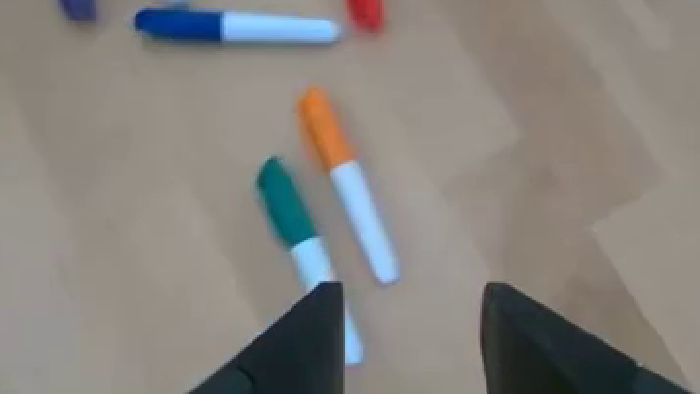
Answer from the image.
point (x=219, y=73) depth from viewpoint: 28.3 cm
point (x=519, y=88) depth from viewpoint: 29.3 cm
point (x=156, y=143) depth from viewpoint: 27.1 cm
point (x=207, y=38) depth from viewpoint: 28.0 cm
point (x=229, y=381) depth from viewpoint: 7.0 cm
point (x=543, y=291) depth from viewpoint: 26.4 cm
